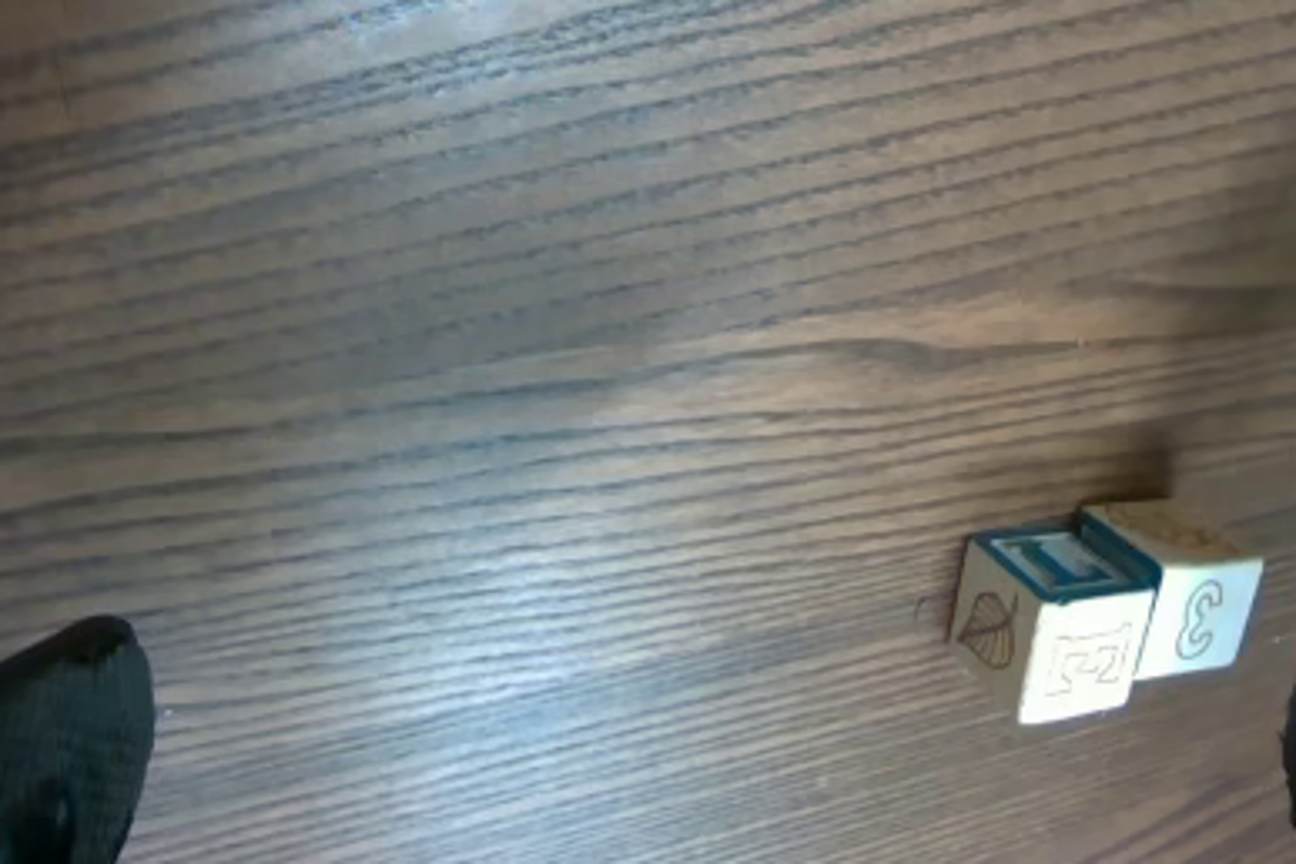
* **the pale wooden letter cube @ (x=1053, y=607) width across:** 41 mm
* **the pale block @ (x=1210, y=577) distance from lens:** 242 mm
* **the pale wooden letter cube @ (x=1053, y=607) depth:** 227 mm
